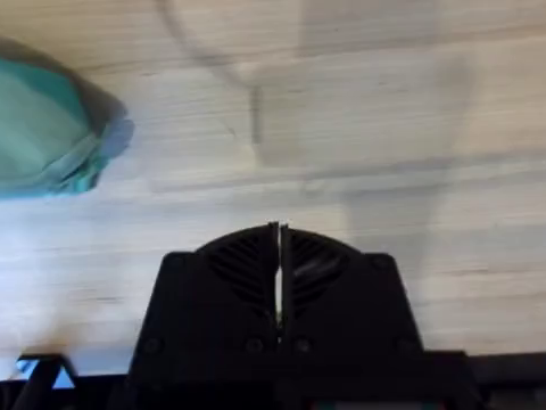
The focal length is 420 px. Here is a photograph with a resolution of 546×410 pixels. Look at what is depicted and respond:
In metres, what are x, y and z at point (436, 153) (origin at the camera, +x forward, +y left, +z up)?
(0.293, -0.115, 0.037)

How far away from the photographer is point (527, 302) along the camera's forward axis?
38.9cm

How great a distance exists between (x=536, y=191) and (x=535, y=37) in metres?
0.12

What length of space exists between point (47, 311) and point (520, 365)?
48.4cm

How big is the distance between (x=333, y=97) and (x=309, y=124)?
2.4 cm

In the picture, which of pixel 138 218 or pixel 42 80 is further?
pixel 138 218

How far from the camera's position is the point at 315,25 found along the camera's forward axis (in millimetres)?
238

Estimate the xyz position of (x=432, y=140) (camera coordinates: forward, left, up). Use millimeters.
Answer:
(286, -110, 44)

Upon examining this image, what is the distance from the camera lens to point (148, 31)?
0.24 m

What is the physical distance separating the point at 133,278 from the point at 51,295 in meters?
0.08

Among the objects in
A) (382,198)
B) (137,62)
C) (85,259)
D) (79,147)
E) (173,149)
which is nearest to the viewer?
(79,147)

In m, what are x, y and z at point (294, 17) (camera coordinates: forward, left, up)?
(0.235, -0.012, 0.106)

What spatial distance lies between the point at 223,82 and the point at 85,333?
0.29m

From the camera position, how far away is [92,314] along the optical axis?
0.39m

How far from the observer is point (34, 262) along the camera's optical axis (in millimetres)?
352

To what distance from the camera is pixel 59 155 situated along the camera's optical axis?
0.720ft

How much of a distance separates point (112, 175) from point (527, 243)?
33.4cm

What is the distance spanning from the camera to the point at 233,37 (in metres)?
0.24

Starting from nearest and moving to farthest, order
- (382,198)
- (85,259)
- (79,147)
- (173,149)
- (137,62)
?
(79,147) → (137,62) → (173,149) → (382,198) → (85,259)

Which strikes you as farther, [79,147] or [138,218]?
[138,218]

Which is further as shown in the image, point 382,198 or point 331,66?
point 382,198

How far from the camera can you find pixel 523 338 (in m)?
0.42

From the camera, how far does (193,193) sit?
1.018ft
